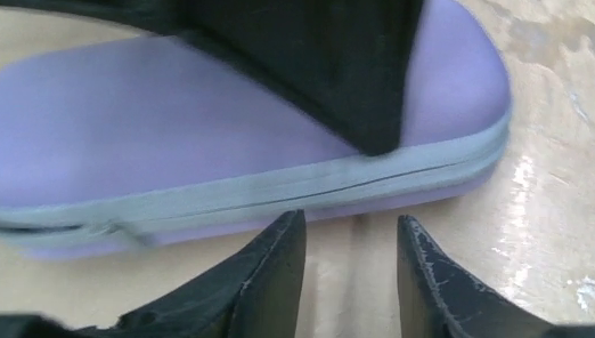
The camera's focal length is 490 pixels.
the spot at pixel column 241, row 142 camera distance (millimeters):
150
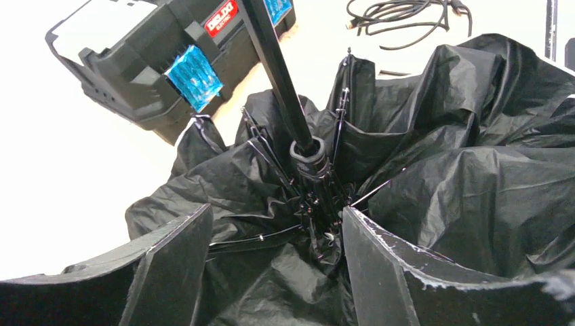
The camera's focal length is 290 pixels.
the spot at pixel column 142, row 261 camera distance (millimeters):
80
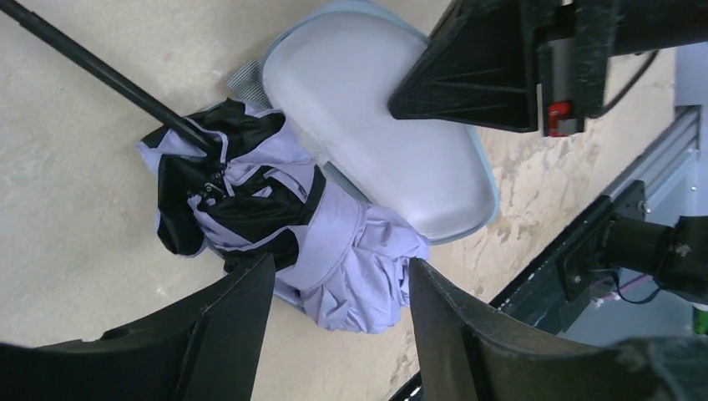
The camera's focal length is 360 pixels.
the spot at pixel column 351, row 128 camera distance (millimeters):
215
